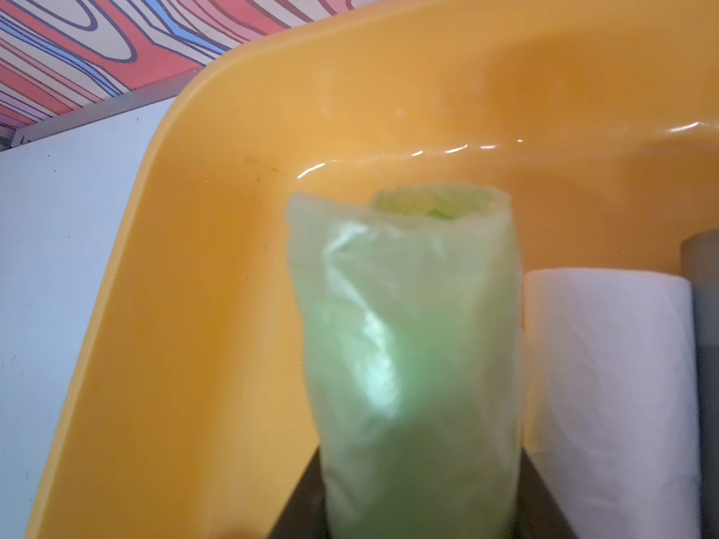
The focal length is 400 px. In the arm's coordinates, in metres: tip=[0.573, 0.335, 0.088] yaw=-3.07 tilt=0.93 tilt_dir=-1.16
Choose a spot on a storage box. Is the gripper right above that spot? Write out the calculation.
Storage box: pixel (605, 71)
Going straight down, the gripper lands at: (488, 424)
Gap right in the image ≈ 0.057 m
Gap up in the image ≈ 0.106 m
Image right, in the arm's axes = (cos(yaw), sin(yaw)) = (cos(-3.07), sin(-3.07)) = (-0.997, -0.072)
Image up, in the arm's axes = (-sin(yaw), cos(yaw)) = (0.072, -0.997)
Move = gap right × image right + gap up × image up = 0.057 × (-0.997, -0.072) + 0.106 × (0.072, -0.997) = (-0.049, -0.110) m
Target = tip + move = (0.573, 0.335) + (-0.049, -0.110) = (0.524, 0.225) m
Distance to move = √((-0.049)² + (-0.110)²) = 0.120 m
Lined up (within 0.02 m)? 0.120 ≥ 0.02, so no
